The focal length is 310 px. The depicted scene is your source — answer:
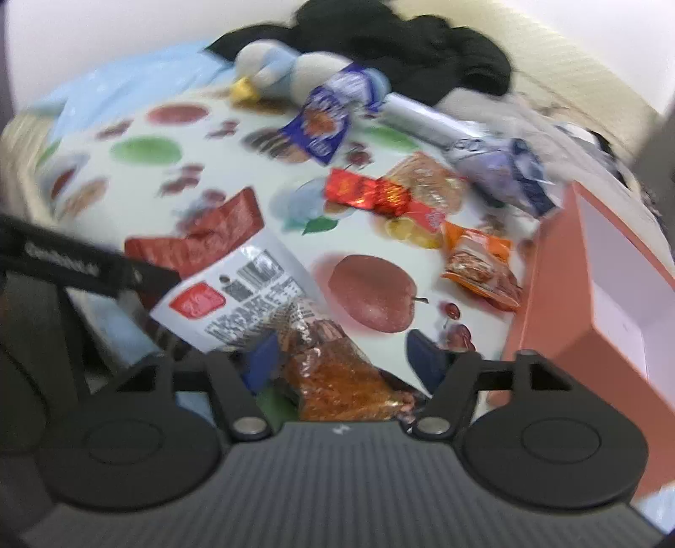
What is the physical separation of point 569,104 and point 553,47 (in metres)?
0.351

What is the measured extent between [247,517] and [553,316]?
25.3 cm

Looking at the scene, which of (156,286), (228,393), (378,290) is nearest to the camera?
(228,393)

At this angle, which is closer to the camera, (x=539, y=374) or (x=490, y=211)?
(x=539, y=374)

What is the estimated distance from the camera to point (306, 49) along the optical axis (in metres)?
0.594

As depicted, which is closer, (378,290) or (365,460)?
(365,460)

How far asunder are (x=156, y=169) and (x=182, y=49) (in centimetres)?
63.3

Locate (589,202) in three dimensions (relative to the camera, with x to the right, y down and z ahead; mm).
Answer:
(371, -87, 355)

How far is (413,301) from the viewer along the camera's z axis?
0.277m

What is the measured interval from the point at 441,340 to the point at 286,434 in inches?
8.97

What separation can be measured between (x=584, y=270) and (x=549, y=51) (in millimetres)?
1824

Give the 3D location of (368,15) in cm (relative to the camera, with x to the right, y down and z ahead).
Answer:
(6.0, -55.9, 55.0)

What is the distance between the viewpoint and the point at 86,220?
227mm

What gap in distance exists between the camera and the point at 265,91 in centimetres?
44.4

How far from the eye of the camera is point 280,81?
429mm

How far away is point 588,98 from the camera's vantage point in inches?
46.63

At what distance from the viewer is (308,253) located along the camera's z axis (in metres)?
0.281

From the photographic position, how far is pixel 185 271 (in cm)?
20.2

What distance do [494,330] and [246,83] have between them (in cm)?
49.6

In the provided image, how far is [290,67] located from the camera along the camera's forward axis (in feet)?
1.376

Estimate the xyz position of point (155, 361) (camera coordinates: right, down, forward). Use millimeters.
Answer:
(-55, 30, 77)

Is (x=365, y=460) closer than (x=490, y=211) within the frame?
Yes

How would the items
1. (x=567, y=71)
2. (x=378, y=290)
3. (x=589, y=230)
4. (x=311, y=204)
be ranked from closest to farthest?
(x=378, y=290)
(x=311, y=204)
(x=589, y=230)
(x=567, y=71)
